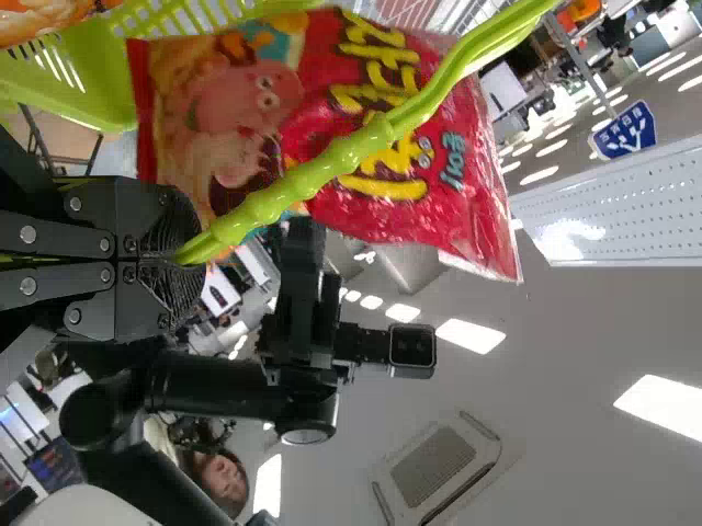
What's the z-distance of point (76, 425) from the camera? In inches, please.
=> 19.1 in
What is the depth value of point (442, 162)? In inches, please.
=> 9.4 in
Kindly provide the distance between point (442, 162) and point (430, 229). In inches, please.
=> 1.5 in
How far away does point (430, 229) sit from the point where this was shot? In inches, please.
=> 9.3 in
